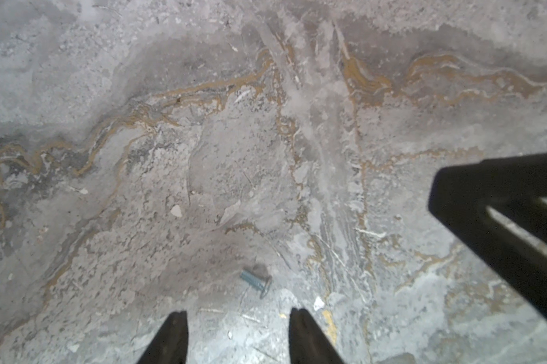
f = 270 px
* **depth at the tiny silvery-grey metal screw (millimeters):** 130
* **sideways alignment to the tiny silvery-grey metal screw (millimeters; count right as positive):** +9
